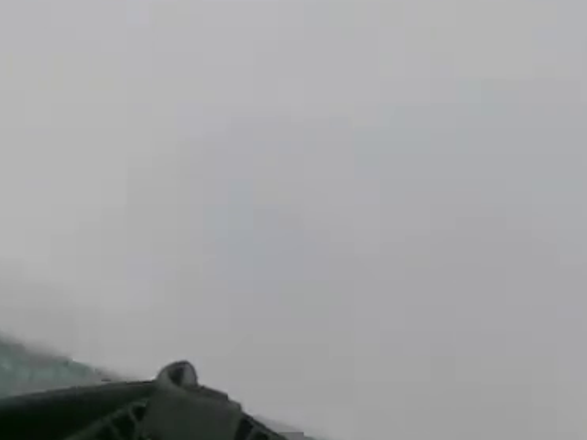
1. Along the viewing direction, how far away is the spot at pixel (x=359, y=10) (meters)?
The camera is 0.418 m from the spot at pixel (x=359, y=10).
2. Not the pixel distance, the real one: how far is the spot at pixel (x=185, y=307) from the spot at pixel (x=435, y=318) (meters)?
Around 0.187 m, point to point.
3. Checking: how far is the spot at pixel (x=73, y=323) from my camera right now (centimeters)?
That's 52.1 cm.
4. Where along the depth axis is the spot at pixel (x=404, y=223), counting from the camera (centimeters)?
The depth is 49.3 cm.
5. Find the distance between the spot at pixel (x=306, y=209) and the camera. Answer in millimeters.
Roughly 483 mm from the viewpoint.
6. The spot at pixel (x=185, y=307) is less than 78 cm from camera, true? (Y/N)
Y.
